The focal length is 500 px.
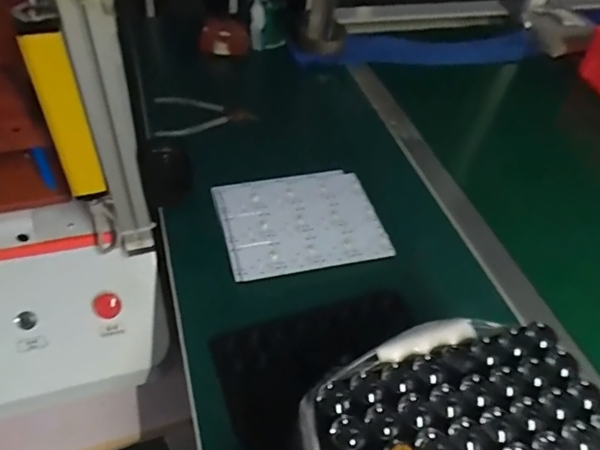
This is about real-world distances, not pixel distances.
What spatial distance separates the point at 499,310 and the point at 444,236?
107mm

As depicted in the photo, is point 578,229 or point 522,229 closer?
point 578,229

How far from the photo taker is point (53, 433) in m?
0.71

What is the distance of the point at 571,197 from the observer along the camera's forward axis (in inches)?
35.65

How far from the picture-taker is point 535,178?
3.316 ft

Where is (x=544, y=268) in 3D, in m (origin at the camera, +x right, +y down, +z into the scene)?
(0.451, 0.079, 0.922)

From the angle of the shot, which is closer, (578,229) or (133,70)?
(133,70)

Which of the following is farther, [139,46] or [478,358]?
[139,46]

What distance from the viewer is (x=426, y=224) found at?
1.956 feet

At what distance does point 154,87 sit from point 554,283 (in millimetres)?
758

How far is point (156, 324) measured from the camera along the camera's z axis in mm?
600

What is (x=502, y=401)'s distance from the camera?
332 mm

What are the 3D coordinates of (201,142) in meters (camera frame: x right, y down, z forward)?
(-0.129, -0.109, 0.656)

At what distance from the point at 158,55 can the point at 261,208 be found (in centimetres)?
37.9

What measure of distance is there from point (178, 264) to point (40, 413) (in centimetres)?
34.4

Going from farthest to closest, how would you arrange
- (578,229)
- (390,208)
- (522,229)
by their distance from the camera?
1. (522,229)
2. (578,229)
3. (390,208)

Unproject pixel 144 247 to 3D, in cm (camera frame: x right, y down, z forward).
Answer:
(-17.6, 2.5, 56.6)

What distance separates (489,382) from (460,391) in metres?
0.02

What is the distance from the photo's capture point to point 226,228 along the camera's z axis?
22.49 inches

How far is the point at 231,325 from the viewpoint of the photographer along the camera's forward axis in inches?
19.74

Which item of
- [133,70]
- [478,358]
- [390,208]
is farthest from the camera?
[133,70]

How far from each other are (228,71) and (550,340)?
63.5 centimetres

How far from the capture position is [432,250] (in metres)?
0.57
